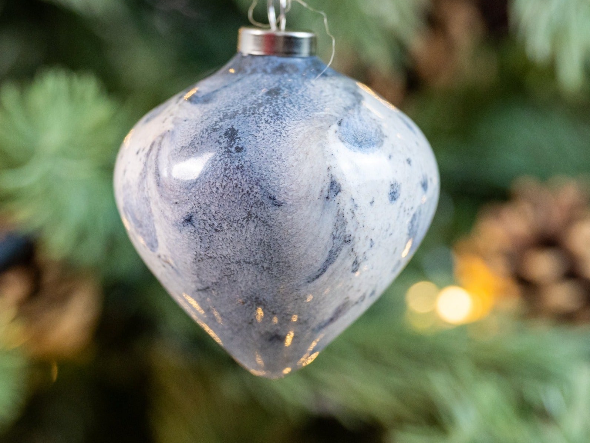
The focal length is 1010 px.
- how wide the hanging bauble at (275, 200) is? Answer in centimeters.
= 8.1
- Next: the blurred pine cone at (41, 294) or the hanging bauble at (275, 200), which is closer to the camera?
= hanging bauble
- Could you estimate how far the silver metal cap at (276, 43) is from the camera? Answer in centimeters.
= 24.8
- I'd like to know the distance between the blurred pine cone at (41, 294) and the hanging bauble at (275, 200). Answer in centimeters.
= 14.1
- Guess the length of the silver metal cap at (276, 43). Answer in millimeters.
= 19
